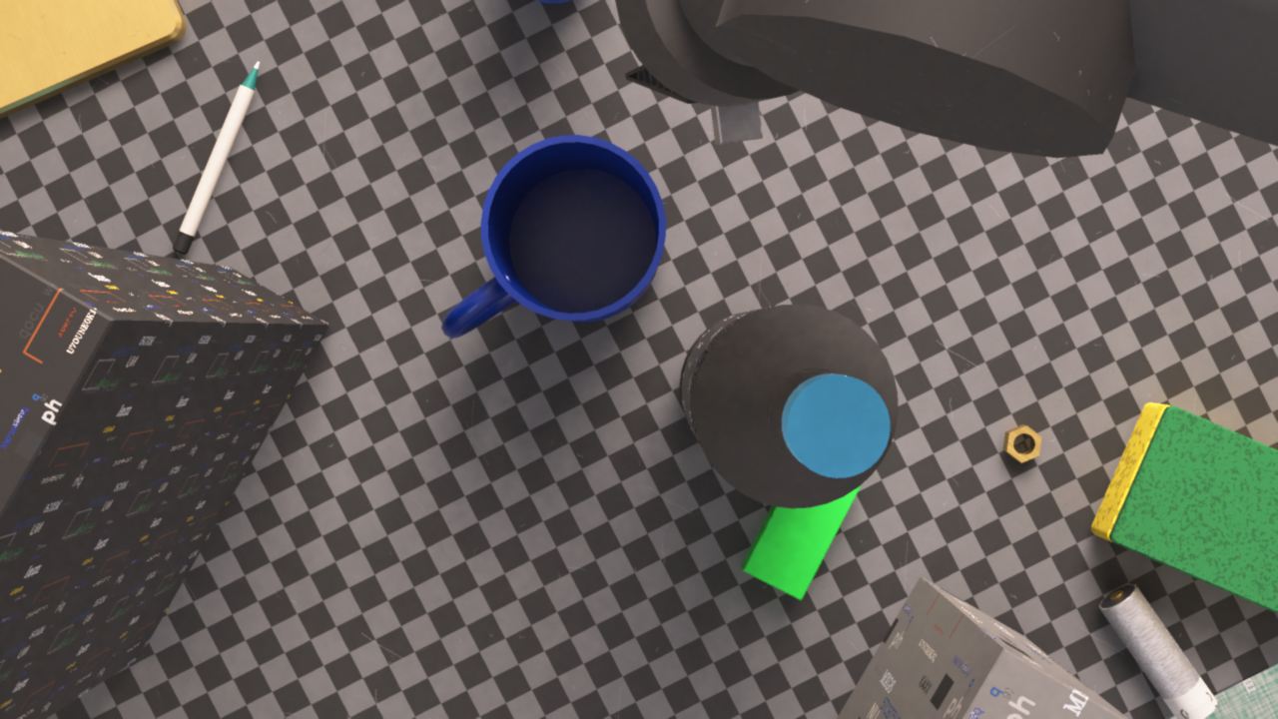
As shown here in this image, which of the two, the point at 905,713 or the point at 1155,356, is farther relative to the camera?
the point at 1155,356

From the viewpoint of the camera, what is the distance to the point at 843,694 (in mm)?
726

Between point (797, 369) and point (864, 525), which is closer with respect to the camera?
point (797, 369)

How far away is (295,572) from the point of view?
724mm

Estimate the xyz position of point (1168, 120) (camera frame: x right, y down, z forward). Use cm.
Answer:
(26.3, -11.9, 72.0)

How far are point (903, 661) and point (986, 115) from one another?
393 millimetres

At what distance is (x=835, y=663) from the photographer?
2.379 feet

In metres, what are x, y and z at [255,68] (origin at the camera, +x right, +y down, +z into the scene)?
(-0.189, -0.144, 0.714)

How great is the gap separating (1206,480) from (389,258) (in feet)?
1.345

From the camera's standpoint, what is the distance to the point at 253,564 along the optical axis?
0.724 meters

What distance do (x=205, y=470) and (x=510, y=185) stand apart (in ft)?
0.605

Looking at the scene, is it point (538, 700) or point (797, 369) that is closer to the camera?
point (797, 369)

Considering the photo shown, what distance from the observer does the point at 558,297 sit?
0.718 m

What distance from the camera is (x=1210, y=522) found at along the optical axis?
2.260ft

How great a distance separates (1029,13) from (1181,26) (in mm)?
38

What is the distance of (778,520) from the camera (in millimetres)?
706

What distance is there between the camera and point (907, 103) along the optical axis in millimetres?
349
